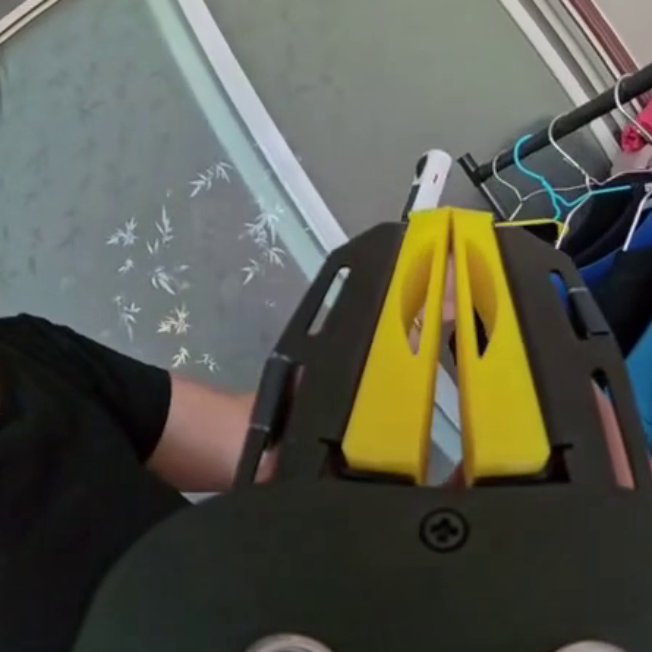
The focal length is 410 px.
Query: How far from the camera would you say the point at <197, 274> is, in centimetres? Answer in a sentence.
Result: The distance between the lens and the point at <197, 274> is 100.7 centimetres.
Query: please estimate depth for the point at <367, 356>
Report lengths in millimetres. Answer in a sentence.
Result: The point at <367, 356> has a depth from the camera of 80 millimetres.
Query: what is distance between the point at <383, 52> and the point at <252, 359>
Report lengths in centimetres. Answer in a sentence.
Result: The distance of the point at <383, 52> from the point at <252, 359> is about 91.1 centimetres.
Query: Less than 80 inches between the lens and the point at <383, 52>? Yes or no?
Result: Yes.
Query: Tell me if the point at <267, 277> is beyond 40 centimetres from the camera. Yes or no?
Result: Yes.
